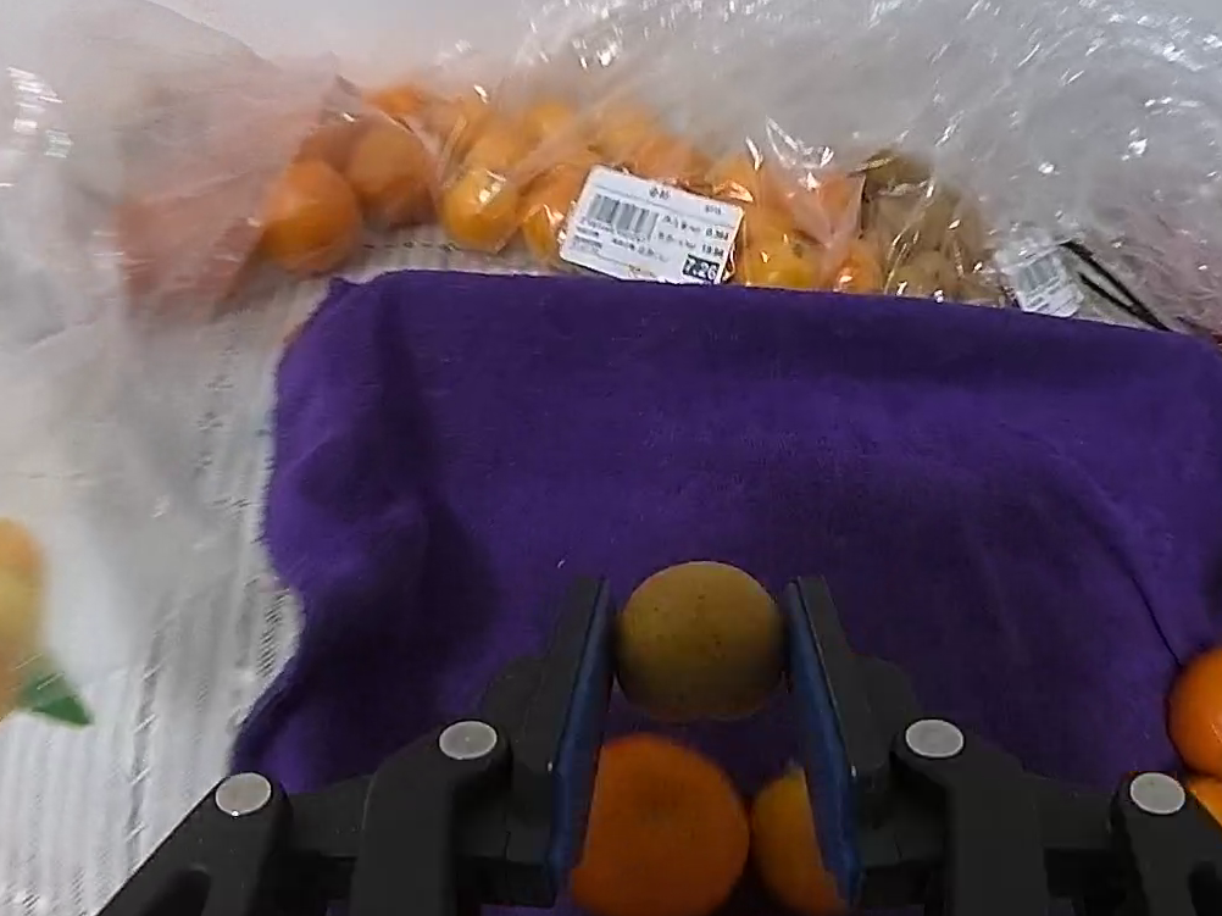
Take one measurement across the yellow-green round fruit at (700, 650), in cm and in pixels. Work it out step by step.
Physical span ≈ 2.5 cm
Edge pixels: (700, 562), (700, 721)
Apparent span = 721 - 562 = 159 px
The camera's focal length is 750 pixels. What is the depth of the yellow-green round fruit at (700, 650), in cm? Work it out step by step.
Distance = focal length · physical span / apparent span = 750 · 2.5 / 159 = 11.8 cm
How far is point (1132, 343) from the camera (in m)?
0.263
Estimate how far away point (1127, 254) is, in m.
0.299
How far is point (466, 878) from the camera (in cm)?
6.1
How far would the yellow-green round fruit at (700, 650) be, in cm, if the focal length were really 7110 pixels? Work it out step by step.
Distance = focal length · physical span / apparent span = 7110 · 2.5 / 159 = 111.8 cm
